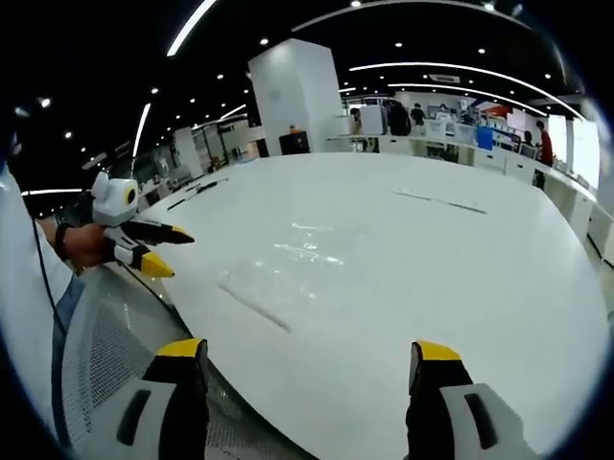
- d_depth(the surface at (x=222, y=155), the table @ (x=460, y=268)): 200.3 inches
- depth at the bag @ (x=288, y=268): 13.3 inches
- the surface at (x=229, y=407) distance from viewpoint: 6.1 inches
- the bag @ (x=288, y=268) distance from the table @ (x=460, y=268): 11.5 inches
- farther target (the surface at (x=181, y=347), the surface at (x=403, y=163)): The surface at (x=403, y=163)
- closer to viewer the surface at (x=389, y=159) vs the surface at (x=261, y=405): The surface at (x=261, y=405)
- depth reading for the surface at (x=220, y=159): 210.4 inches
